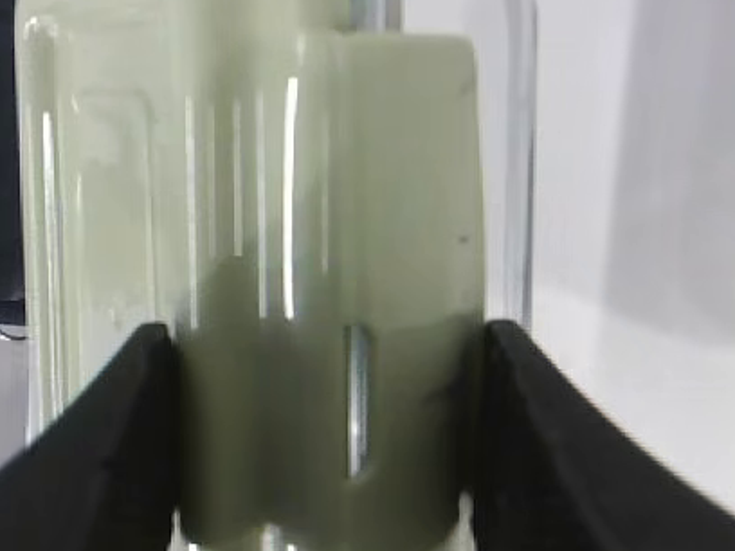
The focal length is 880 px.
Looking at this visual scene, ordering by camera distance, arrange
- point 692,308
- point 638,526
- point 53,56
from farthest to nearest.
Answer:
point 692,308
point 53,56
point 638,526

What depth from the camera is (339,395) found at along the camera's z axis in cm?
9.9

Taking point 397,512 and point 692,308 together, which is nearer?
point 397,512

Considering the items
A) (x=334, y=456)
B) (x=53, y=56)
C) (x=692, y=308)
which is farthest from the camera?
(x=692, y=308)

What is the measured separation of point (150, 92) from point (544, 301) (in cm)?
14.5

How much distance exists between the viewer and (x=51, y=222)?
15.5 cm

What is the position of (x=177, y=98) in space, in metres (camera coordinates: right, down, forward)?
(-0.023, -0.022, 0.106)

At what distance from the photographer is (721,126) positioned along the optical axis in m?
0.187

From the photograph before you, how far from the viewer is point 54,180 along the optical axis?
15.2 cm

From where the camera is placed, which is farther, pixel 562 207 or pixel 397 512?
pixel 562 207

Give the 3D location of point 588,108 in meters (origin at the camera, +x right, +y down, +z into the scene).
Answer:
(0.054, -0.041, 0.218)

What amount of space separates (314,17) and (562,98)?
144 mm

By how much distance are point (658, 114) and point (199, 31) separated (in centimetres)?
13.1

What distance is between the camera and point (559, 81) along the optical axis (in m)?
0.226

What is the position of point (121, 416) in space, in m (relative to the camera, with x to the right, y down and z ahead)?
(-0.025, 0.015, 0.093)

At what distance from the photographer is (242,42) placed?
0.099m

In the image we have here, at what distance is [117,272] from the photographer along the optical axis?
0.132m

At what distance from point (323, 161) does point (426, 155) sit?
0.040 feet

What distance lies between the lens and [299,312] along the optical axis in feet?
0.324

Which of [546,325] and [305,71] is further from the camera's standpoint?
[546,325]

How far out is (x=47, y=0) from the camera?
0.475ft

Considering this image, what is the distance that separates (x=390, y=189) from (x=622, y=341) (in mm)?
131
